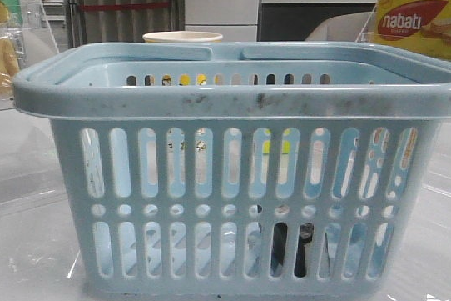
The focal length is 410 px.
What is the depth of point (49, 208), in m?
0.49
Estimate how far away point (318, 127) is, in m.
0.27
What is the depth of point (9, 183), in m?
0.55
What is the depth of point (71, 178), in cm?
29.3
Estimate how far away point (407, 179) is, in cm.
28.6
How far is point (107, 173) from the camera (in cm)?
28.4
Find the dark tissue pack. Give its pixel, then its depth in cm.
(299, 270), 32.6 cm
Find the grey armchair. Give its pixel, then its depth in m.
(358, 27), 1.657 m
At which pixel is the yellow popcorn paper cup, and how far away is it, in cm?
(181, 37), 68.1 cm
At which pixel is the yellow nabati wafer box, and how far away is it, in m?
(425, 22), 0.591 m
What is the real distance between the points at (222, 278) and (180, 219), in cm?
6.4
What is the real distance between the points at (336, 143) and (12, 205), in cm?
39.1
